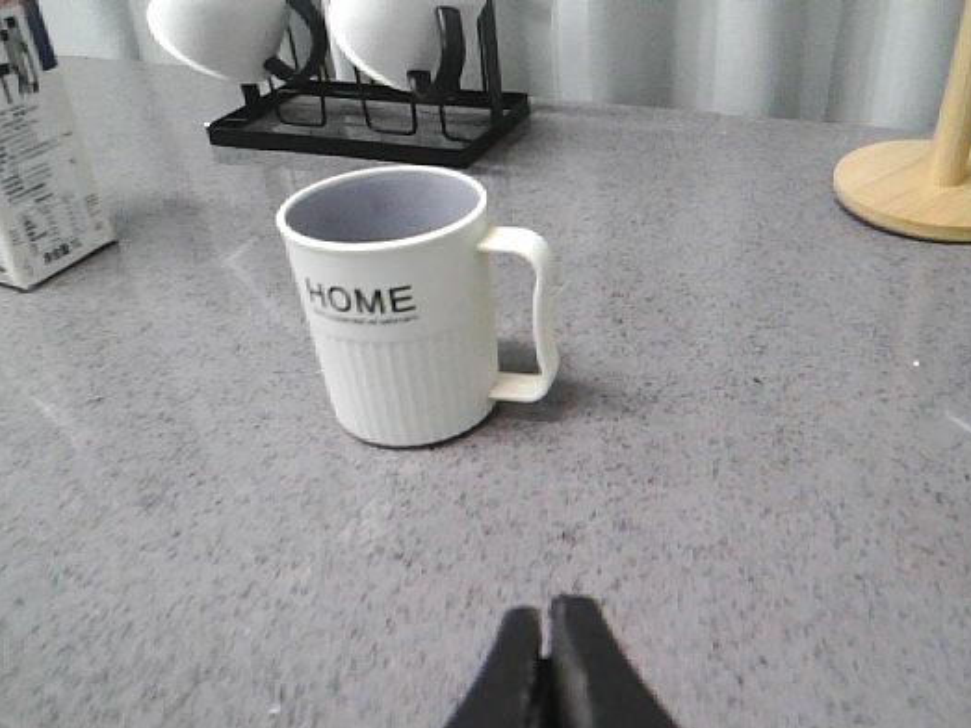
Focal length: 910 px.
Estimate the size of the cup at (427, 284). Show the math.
Actual size: about 11.4 cm
Opposite edges: (392, 168), (471, 426)
Size in the image = sqrt((471 - 392)^2 + (426 - 168)^2) = 270 px
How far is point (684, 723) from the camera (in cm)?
27.7
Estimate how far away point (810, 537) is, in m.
0.338
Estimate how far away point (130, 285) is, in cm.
52.8
